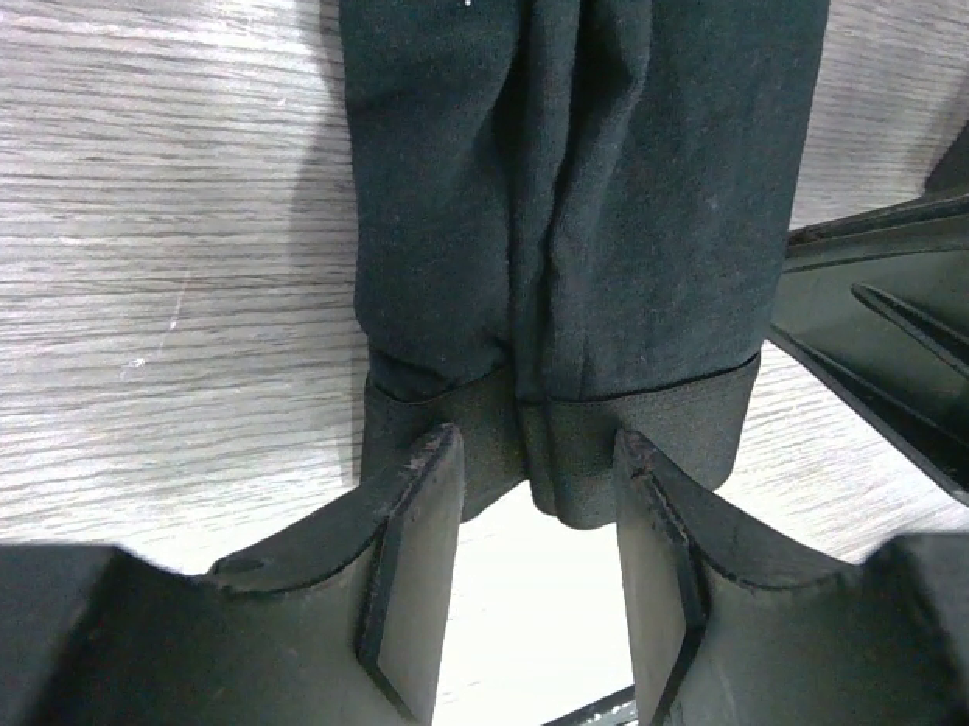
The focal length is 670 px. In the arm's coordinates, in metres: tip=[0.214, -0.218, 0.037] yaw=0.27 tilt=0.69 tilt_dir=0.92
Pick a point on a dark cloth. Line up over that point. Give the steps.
Dark cloth: pixel (580, 108)
Where the gripper would land: (531, 435)
Error right in the picture ≈ 0.014 m
Error up in the picture ≈ 0.068 m
Picture right, in the arm's axes = (cos(yaw), sin(yaw)) = (cos(0.27), sin(0.27)) = (0.964, 0.267)
Picture up, in the arm's axes = (-sin(yaw), cos(yaw)) = (-0.267, 0.964)
Move = error right · picture right + error up · picture up = 0.014 · (0.964, 0.267) + 0.068 · (-0.267, 0.964) = (-0.005, 0.069) m
Goal = tip + move = (0.214, -0.218) + (-0.005, 0.069) = (0.209, -0.149) m
Length of the move = √((-0.005)² + 0.069²) = 0.069 m
Already lined up (within 0.02 m)? 0.069 ≥ 0.02, so no
